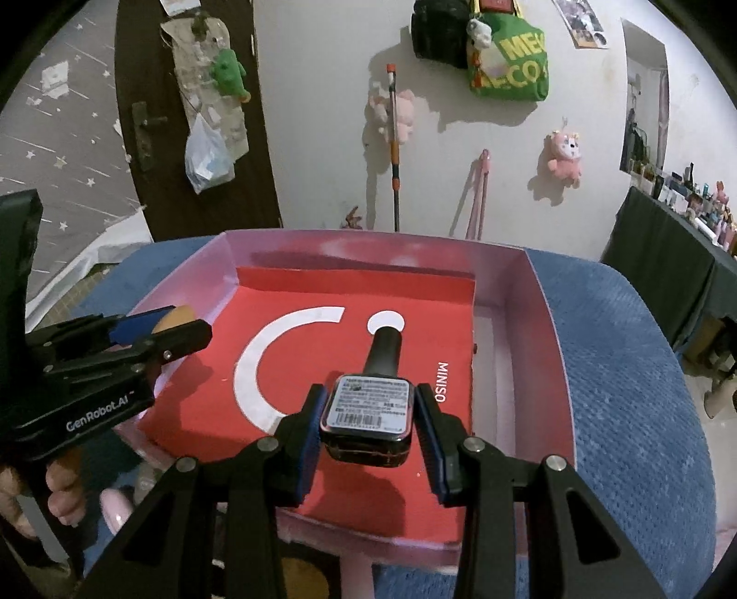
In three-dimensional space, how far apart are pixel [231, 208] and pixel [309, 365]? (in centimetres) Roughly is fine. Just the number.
116
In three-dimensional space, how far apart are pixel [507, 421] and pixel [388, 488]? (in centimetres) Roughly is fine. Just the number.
9
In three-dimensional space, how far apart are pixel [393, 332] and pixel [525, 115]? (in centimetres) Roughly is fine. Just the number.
127
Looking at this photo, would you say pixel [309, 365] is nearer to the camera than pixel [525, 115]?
Yes
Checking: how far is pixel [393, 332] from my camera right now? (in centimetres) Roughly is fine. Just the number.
15
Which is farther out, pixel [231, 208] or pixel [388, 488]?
pixel [231, 208]
